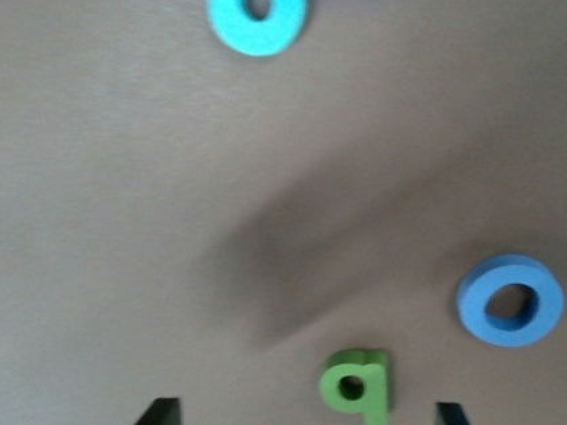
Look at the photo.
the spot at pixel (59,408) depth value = 22.2 cm.
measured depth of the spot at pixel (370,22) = 14.3 cm.
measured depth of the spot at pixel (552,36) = 13.6 cm.
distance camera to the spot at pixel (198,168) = 16.9 cm.
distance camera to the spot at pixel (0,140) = 17.6 cm.
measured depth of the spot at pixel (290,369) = 19.5 cm.
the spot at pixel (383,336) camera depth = 18.3 cm.
